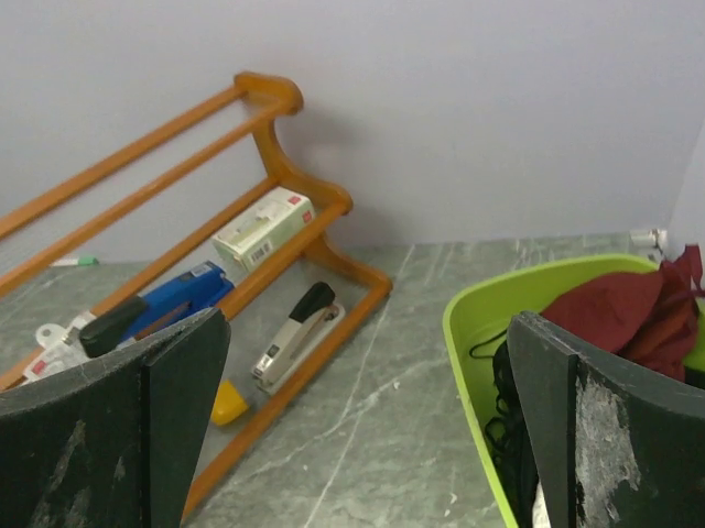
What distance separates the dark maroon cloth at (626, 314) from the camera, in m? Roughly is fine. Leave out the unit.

0.47

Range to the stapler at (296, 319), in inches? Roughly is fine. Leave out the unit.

24

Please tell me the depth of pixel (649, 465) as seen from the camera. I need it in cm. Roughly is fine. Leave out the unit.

7

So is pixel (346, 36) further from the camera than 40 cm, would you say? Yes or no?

yes

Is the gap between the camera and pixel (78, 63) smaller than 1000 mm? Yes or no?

yes

